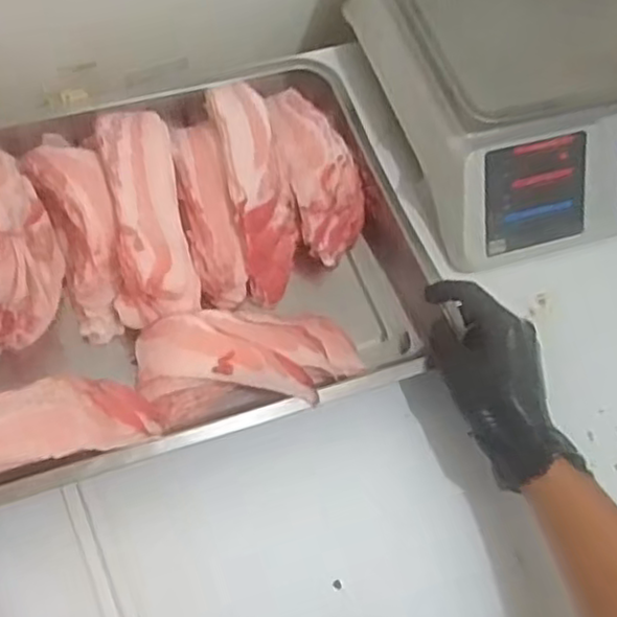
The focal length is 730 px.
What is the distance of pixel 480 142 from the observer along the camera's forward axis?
689mm

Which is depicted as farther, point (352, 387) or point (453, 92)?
point (453, 92)

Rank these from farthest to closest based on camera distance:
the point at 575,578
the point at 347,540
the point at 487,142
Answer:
1. the point at 487,142
2. the point at 347,540
3. the point at 575,578

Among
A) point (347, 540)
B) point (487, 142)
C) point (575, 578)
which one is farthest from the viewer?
point (487, 142)

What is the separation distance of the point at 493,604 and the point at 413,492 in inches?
4.24

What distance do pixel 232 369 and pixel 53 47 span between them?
1.371ft

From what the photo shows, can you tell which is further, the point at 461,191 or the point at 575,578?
the point at 461,191

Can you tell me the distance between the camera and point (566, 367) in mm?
705

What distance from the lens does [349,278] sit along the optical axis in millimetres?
701

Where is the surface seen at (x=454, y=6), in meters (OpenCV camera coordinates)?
(0.140, -0.292, 0.748)

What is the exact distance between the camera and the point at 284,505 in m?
0.584

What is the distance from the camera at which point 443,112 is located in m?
0.704

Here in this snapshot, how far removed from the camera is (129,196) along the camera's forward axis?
0.605 m

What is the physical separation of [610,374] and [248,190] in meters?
0.378

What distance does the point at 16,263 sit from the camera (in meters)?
0.542

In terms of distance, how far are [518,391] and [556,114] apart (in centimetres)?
29.8

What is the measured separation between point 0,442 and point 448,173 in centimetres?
46.2

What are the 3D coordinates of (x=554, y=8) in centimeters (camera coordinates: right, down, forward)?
(24.1, -29.4, 76.7)

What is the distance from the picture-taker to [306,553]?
575mm

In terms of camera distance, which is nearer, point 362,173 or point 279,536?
point 279,536

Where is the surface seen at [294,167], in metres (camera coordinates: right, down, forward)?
(-0.015, -0.129, 0.687)

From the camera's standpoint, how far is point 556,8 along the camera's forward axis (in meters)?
0.769

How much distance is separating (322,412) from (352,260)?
0.164 m
